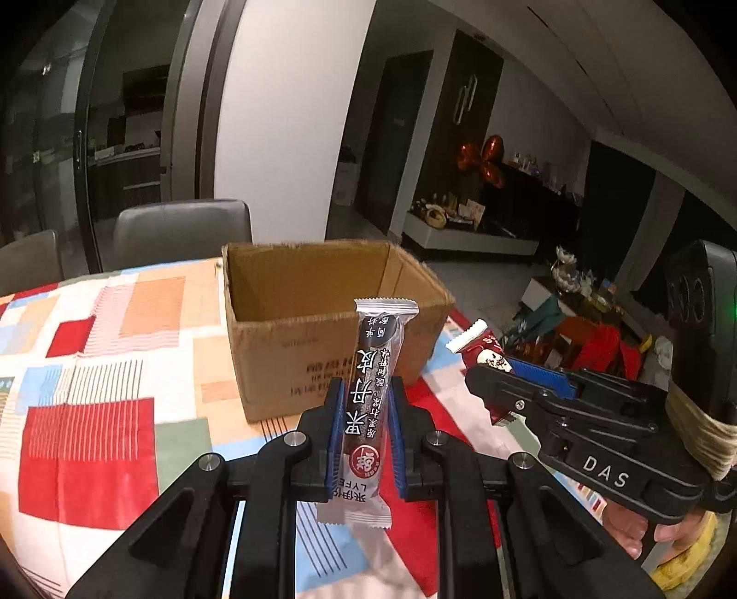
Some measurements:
Prompt: what depth is the open cardboard box at (323, 332) at
(Unit: mm) Tell me briefly.
Response: Its depth is about 241 millimeters.

Prompt: What's the range from the camera to the spot at (178, 176) in mm? Tell me briefly.
Response: 1084 millimeters, roughly.

Prompt: Need depth of the red snack packet at (479, 346) from the camera. (Unit: mm) Tell me briefly.
Response: The camera is 157 millimeters from the red snack packet at (479, 346).

Prompt: In terms of distance to the camera, which is greater: the long dark snack bar at (371, 383) or the spot at (568, 174)? Tell me briefly.
Response: Probably the spot at (568, 174).

Prompt: Can you tell how far the spot at (257, 332) is from the camera in mm? Tell me briefly.
Response: Maybe 210 millimeters.

Prompt: What's the distance from my viewpoint to the spot at (403, 171) in mm? Tell me briefly.
Response: 2547 millimeters from the camera.

